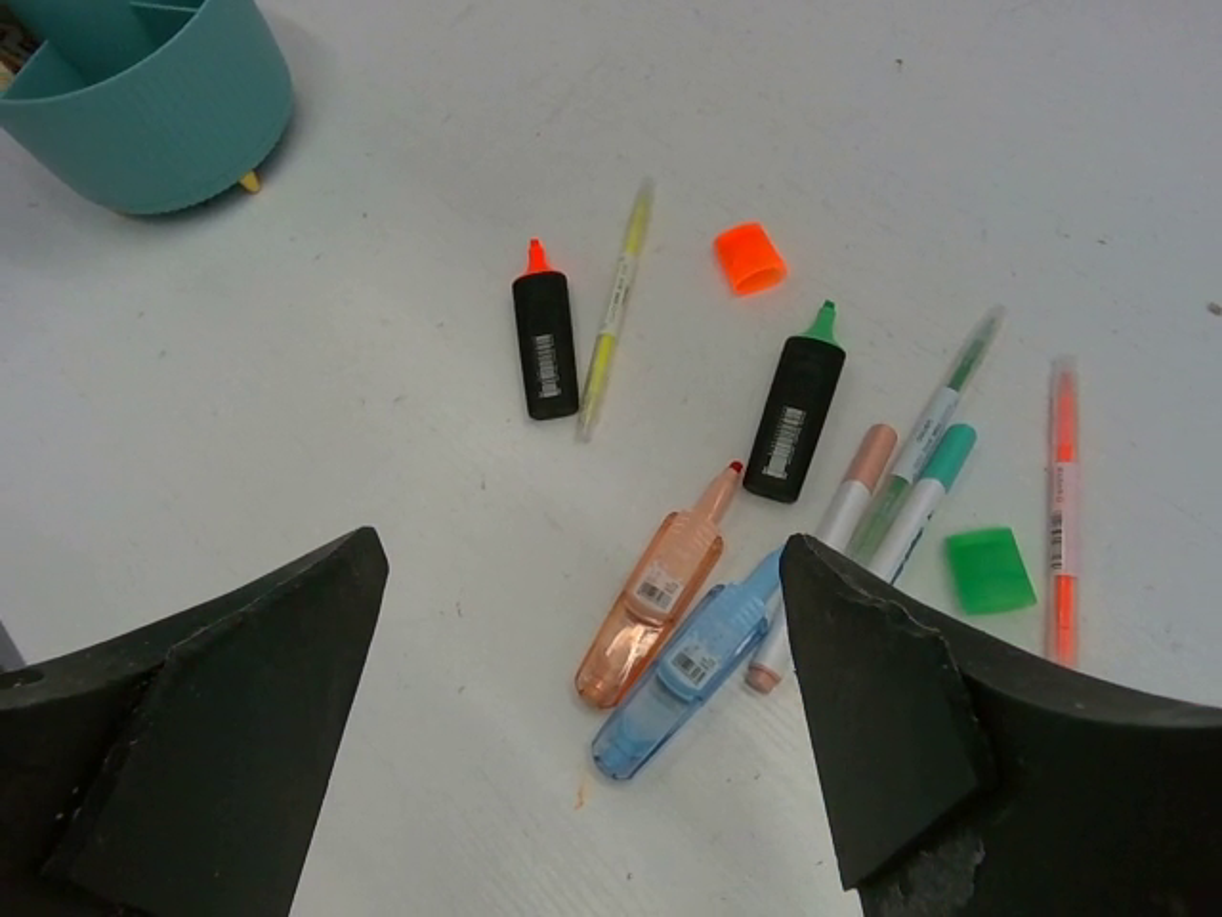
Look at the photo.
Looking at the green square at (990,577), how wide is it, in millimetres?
27 millimetres

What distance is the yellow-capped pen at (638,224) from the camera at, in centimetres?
38.5 centimetres

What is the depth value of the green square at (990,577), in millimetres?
284 millimetres

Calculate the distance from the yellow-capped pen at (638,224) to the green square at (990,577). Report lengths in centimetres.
23.5 centimetres

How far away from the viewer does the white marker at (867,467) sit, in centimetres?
31.1 centimetres

